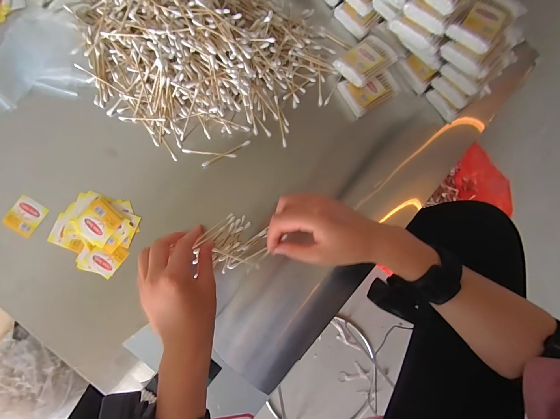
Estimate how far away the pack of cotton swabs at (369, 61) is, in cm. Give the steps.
Edge pixels: (343, 77), (386, 44)
True span ≈ 7.6 cm
Span in pixels = √((386 − 343)² + (77 − 44)²) = 54 px
Focal length ≈ 260 px
Distance = focal length × true span / span in pixels = 260 × 7.6 / 54 = 36.6 cm
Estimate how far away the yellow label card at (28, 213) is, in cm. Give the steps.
Edge pixels: (35, 201), (15, 231)
True span ≈ 4.7 cm
Span in pixels = √((35 − 15)² + (231 − 201)²) = 36 px
Distance = focal length × true span / span in pixels = 260 × 4.7 / 36 = 33.9 cm
